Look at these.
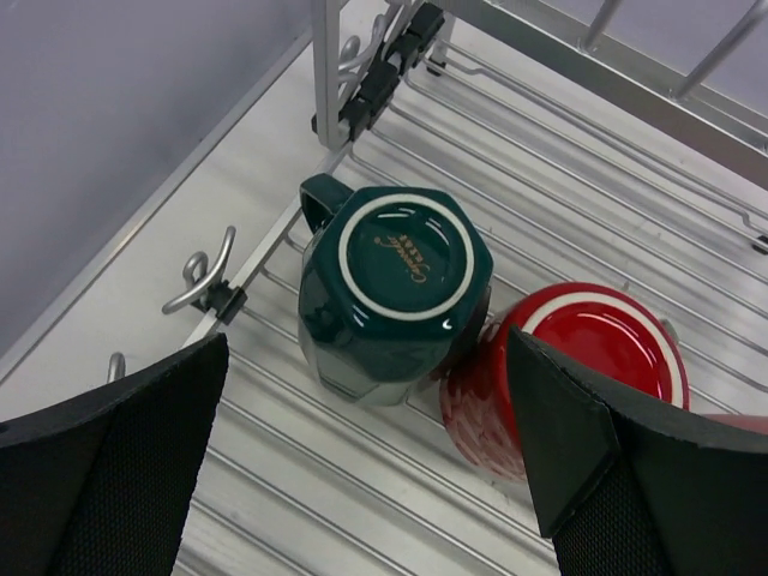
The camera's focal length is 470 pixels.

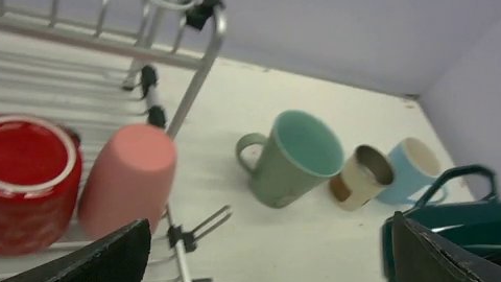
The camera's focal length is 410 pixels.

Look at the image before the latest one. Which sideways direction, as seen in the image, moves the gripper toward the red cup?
Right.
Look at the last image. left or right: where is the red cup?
Left.
